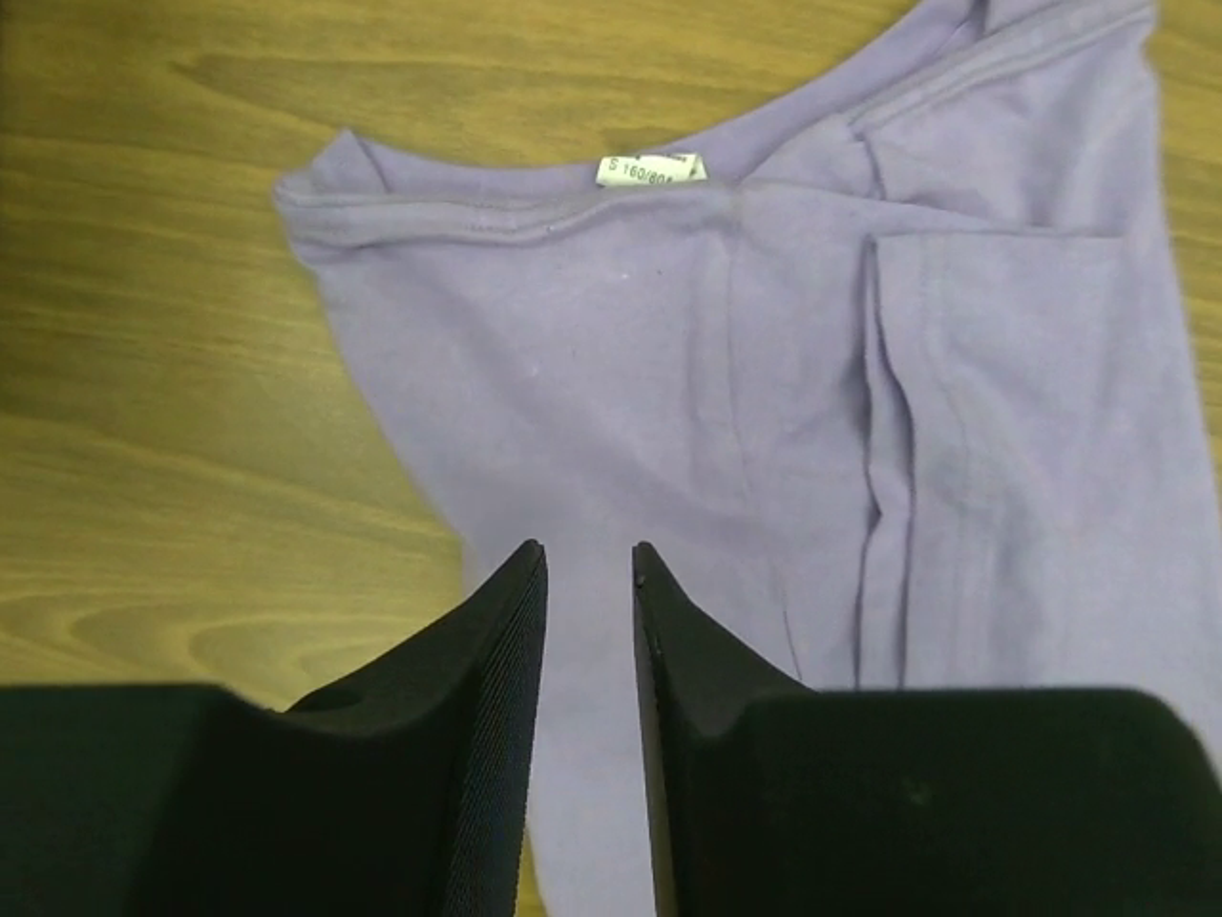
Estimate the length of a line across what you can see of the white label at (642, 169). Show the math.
Actual span ≈ 3.0 cm
Opposite edges: (598, 172), (702, 167)
Span in pixels = √((702 − 598)² + (172 − 167)²) = 104 px
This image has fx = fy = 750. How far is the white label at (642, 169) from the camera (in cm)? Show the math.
Depth = focal length × actual span / span in pixels = 750 × 3.0 / 104 = 21.6 cm
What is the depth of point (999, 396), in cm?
22.0
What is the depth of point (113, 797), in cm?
3.2
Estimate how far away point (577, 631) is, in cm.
22.6
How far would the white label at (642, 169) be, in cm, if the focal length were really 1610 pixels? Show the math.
Depth = focal length × actual span / span in pixels = 1610 × 3.0 / 104 = 46.4 cm
